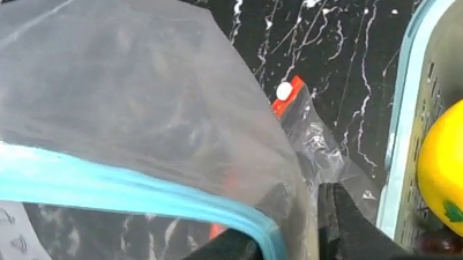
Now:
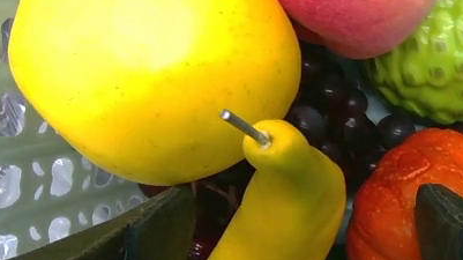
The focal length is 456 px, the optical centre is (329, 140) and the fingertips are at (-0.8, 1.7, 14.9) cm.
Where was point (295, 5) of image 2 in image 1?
out of view
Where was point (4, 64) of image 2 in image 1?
[414, 163]
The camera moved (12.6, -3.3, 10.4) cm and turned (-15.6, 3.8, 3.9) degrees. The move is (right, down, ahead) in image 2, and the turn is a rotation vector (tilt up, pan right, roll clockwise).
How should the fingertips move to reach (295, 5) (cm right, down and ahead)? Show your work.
In image 1: out of view, so can't triangulate
Depth: about 13.9 cm
Right of the camera = (x - centre x) * depth / focal length = (295 - 329) * 13.9 / 456 = -1.0 cm
Down from the camera = (y - centre y) * depth / focal length = (5 - 140) * 13.9 / 456 = -4.1 cm
From the fingertips = (right, down, depth) - fingertips = (-1.0, -4.1, 13.9) - (-0.8, 1.7, 14.9) = (-0.2, -5.8, -1.0) cm
Between the fingers? no
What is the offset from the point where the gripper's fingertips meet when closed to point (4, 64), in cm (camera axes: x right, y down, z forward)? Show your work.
In image 1: (414, 163)
Lens distortion: small
Without the rotation = (414, 163) rotated by (15.6, -3.8, -3.9) degrees = (382, 33)
Disparity in x = 382 - 4 = 378 px
Pixels from centre = 382 - 329 = 53 px
Depth = (focal length * move right - pixels from centre * move ahead) / disparity = (456 * 12.6 - 53 * 10.4) / 378 = (5745.6 - 551.2) / 378 = 5194.4 / 378 = 13.7 cm
Right of the camera: about -9.9 cm
Down from the camera: about -2.3 cm
From the fingertips = (right, down, depth) - fingertips = (-9.9, -2.3, 13.7) - (-0.8, 1.7, 14.9) = (-9.1, -4.0, -1.2) cm
Between the fingers? no
